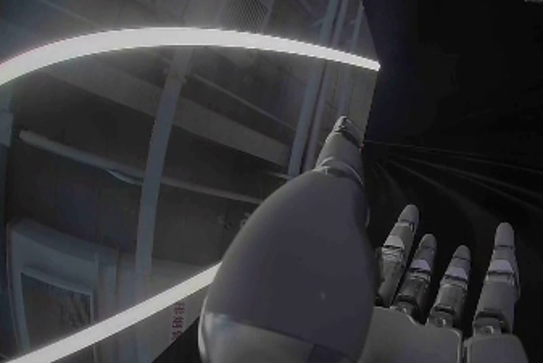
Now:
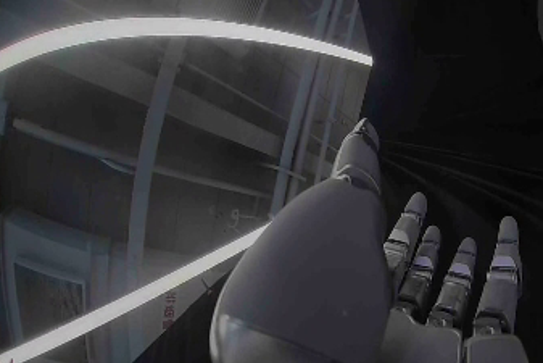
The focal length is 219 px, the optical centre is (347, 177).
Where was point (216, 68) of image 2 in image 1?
[222, 78]
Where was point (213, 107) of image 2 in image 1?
[220, 117]
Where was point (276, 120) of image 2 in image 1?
[283, 128]
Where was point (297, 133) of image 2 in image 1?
[305, 141]
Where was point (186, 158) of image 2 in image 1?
[193, 169]
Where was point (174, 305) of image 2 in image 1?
[183, 316]
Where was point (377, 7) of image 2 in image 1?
[383, 10]
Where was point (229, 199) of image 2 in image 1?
[238, 209]
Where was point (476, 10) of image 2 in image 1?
[483, 7]
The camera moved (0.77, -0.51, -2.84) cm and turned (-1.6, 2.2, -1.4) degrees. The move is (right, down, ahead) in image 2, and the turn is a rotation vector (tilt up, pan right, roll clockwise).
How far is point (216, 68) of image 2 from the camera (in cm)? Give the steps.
Match in image 1: (222, 78)
Lens distortion: too large to triangulate
Depth ≈ 198.3 cm
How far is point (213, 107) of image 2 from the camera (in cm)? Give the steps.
Match in image 1: (220, 117)
Lens distortion: too large to triangulate
Depth ≈ 195.7 cm
